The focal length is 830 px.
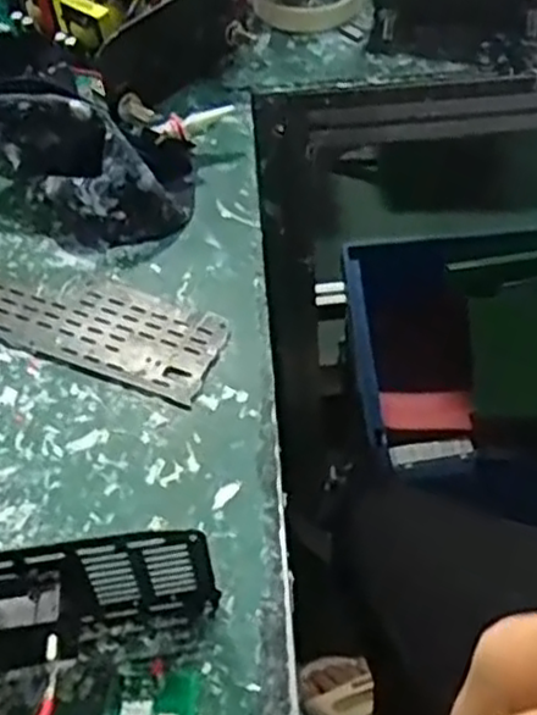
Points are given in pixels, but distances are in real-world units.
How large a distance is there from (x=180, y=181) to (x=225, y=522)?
0.229 m

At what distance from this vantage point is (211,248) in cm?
48.2

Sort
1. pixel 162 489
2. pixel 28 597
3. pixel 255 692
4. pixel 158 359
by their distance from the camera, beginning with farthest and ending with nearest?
pixel 158 359, pixel 162 489, pixel 255 692, pixel 28 597

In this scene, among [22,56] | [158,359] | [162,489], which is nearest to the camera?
[162,489]

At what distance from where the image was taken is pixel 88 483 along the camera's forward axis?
401 mm

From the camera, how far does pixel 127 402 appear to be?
0.425 m

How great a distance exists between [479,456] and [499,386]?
94 mm

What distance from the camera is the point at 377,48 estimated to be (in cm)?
57.6

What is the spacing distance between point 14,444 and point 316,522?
2.511ft

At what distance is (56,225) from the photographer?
49.9 cm

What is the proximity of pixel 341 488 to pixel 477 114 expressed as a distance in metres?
0.692

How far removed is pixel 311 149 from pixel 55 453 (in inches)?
12.58

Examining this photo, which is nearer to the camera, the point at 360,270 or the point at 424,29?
the point at 424,29

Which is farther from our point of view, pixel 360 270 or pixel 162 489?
pixel 360 270

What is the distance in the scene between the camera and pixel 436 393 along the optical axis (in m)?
1.079

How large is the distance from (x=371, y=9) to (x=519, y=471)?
603mm

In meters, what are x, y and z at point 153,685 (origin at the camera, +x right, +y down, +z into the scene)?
(-0.045, 0.129, 0.348)

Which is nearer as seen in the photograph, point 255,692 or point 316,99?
point 255,692

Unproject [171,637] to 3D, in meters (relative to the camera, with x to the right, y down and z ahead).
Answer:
(-0.039, 0.114, 0.359)

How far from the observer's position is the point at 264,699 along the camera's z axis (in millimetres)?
345

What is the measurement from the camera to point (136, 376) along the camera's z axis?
17.09 inches

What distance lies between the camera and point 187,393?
1.400 feet

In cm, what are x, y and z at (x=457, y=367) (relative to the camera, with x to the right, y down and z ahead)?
(24.5, 1.3, 106.9)
